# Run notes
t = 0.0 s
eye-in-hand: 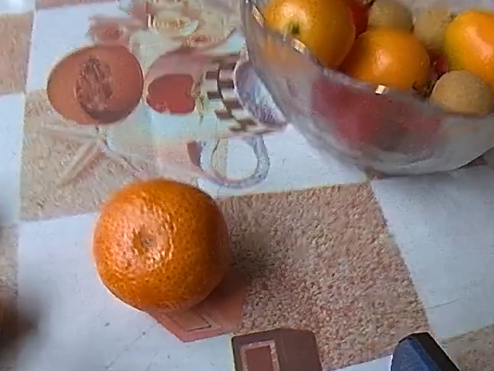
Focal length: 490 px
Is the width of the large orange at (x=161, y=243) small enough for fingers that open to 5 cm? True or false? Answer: True.
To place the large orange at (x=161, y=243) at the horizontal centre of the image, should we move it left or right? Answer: right
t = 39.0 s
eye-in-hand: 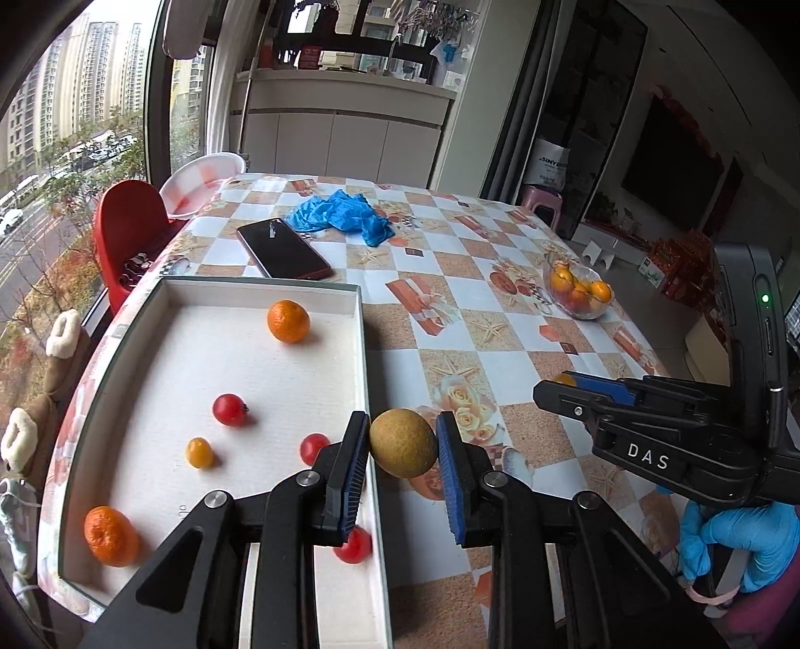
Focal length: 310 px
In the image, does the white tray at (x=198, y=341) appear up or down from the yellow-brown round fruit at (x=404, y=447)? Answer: up
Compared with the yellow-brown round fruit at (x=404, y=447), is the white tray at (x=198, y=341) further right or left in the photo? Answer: left
